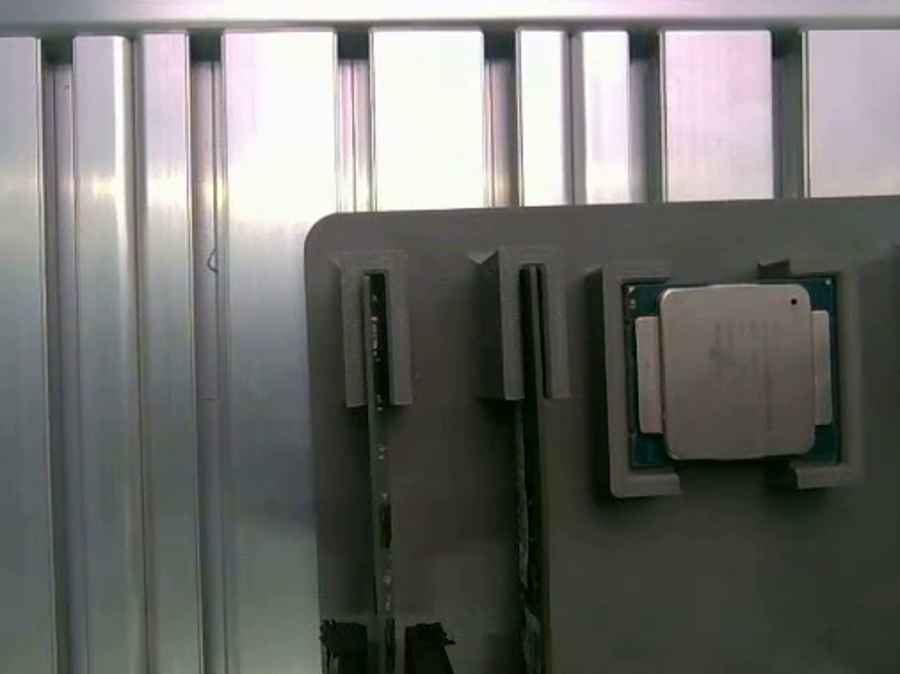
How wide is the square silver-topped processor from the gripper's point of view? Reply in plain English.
A grasp on the square silver-topped processor requires a jaw opening of about 3.8 centimeters.
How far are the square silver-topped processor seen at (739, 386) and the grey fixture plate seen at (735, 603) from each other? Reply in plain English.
A straight line from the square silver-topped processor seen at (739, 386) to the grey fixture plate seen at (735, 603) would be 6.0 centimeters long.
